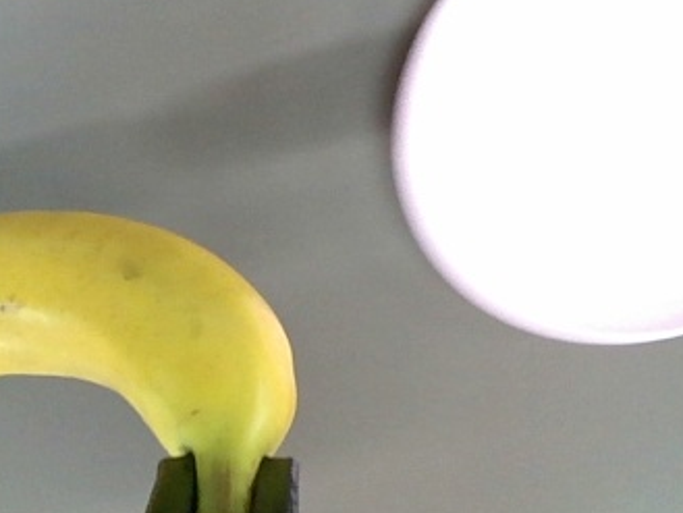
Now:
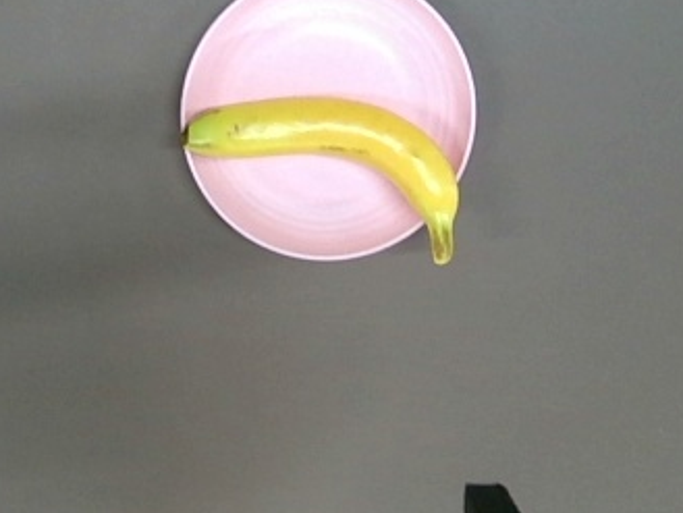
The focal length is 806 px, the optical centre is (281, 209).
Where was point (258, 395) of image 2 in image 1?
[542, 508]
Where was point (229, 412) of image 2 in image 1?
out of view
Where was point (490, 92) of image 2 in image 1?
out of view
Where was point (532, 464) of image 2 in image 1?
out of view
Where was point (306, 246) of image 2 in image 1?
[613, 318]
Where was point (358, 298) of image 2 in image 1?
out of view
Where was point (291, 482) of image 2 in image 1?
out of view
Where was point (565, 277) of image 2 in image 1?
out of view
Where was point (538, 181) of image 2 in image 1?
out of view
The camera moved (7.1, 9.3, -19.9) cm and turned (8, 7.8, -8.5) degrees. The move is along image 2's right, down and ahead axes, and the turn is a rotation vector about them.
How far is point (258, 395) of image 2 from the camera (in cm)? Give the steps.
Same point in image 1: (542, 508)
Lens distortion: small
Corrected for the turn = (542, 508) rotated by (-8, -7.8, 8.5) degrees = (382, 661)
Disparity in y = 661 − 395 = 266 px
Pixels from centre = 661 − 209 = 452 px
Depth = (focal length × move down − pixels from centre × move ahead) / disparity = (806 × 9.3 − 452 × (-19.9)) / 266 = (7495.8 − (-8994.8)) / 266 = 16490.6 / 266 = 62.0 cm
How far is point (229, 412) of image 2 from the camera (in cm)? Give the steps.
Same point in image 1: out of view, so can't triangulate
Depth by eye ≈ 62.1 cm
